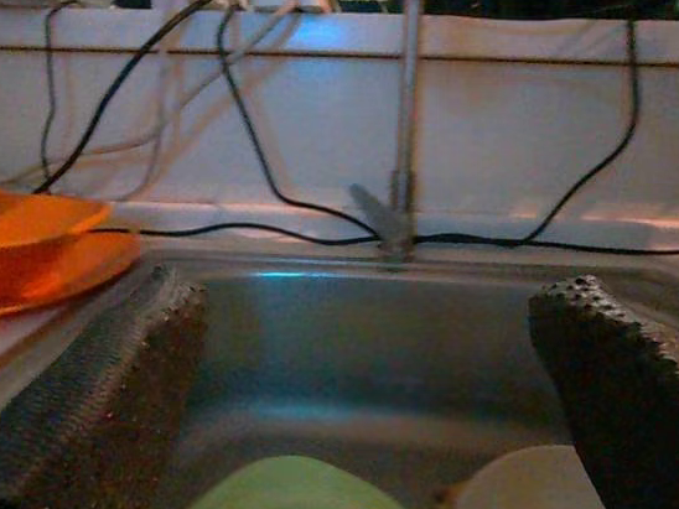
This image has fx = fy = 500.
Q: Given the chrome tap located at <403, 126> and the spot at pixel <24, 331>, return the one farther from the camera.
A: chrome tap located at <403, 126>
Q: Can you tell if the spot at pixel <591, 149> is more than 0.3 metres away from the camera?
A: Yes.
